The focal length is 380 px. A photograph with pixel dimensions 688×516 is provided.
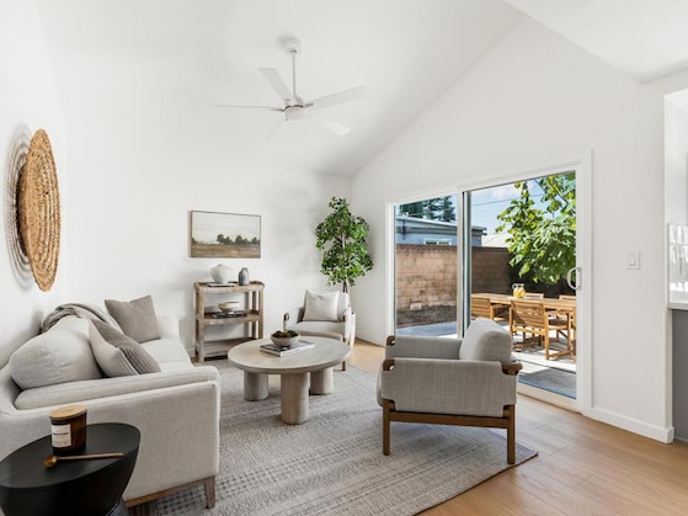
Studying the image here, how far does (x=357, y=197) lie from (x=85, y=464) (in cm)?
492

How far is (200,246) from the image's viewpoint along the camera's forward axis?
4.63 meters

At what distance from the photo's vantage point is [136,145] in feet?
13.6

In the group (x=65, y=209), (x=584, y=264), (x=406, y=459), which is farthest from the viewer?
(x=65, y=209)

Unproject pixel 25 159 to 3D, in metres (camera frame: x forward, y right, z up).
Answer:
(2.31, -2.01, 0.62)

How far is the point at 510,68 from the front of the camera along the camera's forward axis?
348 cm

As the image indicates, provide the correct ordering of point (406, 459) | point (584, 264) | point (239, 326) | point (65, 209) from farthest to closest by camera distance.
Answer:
point (239, 326), point (65, 209), point (584, 264), point (406, 459)

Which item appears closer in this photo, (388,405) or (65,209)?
(388,405)

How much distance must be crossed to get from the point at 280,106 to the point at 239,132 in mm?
640

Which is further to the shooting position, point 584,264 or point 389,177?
point 389,177

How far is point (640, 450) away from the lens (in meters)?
2.47

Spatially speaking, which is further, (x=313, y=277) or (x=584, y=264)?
(x=313, y=277)

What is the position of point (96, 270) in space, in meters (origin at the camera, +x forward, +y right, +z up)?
(4.04, -2.71, -0.13)

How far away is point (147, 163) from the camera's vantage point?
4287mm

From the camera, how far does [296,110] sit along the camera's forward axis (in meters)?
3.01

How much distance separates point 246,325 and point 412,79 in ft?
11.5

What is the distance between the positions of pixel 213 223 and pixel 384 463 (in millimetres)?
3528

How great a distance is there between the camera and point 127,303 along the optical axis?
342 centimetres

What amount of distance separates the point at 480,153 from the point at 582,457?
2.63 m

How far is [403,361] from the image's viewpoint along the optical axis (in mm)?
2295

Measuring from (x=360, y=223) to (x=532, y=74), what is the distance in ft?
8.56

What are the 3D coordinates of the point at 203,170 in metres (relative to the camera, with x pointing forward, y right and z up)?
(4.64, -1.75, 1.09)

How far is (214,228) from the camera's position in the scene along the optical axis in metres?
4.73
